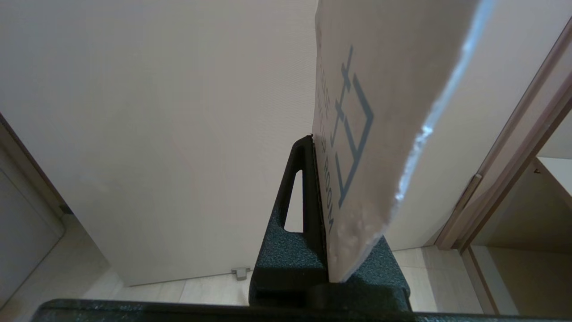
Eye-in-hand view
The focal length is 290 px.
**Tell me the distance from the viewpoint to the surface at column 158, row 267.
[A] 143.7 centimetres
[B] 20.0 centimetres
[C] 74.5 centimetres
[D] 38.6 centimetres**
C

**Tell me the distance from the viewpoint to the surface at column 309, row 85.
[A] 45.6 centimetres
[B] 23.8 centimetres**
A

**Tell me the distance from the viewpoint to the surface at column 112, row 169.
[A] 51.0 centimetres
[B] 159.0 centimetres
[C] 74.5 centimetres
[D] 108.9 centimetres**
A

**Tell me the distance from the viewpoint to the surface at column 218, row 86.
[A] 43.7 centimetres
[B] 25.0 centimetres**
A

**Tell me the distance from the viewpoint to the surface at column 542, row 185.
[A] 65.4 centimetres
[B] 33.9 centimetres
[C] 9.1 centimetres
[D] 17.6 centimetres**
A

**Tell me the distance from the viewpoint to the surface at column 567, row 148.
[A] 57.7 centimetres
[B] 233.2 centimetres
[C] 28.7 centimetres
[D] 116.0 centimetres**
A

